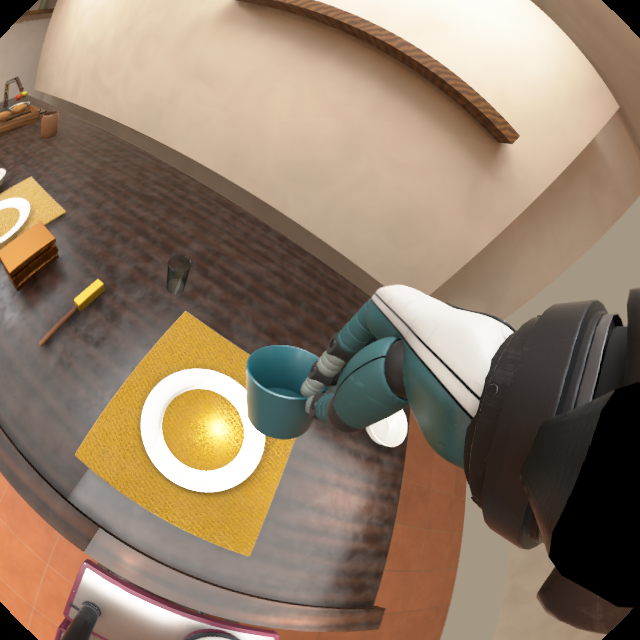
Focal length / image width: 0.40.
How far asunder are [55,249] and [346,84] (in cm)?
118.2

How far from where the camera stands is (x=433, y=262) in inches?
44.44

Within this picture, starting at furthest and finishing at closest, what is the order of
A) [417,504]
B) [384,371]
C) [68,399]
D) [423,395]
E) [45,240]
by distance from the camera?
1. [417,504]
2. [45,240]
3. [68,399]
4. [384,371]
5. [423,395]

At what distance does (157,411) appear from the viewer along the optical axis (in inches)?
18.50

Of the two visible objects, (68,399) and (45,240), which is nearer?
(68,399)

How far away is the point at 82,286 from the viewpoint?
50.4cm

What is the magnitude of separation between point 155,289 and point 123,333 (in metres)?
0.173

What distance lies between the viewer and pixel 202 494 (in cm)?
42.4

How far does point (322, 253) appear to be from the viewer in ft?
5.650

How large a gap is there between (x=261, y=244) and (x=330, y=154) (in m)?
0.493

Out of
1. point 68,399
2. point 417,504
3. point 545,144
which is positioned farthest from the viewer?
point 417,504

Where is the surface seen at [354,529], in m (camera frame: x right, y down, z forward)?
(0.096, 0.581, 0.542)

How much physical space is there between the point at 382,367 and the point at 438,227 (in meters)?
1.140

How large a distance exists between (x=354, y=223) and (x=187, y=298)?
800 mm

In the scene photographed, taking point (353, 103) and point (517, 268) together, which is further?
point (517, 268)

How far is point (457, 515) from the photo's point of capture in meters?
1.782

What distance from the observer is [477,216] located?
917 millimetres

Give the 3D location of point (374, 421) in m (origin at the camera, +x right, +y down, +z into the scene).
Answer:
(0.023, 0.044, 0.103)

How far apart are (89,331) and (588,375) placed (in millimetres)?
773

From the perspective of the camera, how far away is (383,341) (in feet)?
0.310

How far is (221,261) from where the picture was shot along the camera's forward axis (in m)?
0.844

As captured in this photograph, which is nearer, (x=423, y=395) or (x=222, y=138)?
(x=423, y=395)

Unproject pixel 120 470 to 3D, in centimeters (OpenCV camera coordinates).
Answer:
(-41.4, 31.2, 35.3)
